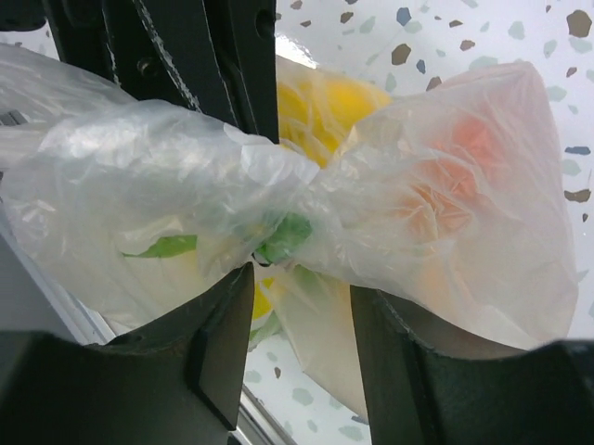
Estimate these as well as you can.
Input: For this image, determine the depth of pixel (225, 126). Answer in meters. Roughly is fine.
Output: roughly 0.11 m
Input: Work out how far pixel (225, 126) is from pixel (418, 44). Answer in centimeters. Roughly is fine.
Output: roughly 26 cm
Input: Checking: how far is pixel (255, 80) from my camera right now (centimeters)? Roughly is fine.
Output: roughly 12 cm
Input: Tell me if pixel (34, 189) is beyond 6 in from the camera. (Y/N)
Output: N
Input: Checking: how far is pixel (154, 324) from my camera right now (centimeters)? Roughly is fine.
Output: roughly 8 cm
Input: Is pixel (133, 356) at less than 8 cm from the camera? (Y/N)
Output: Y
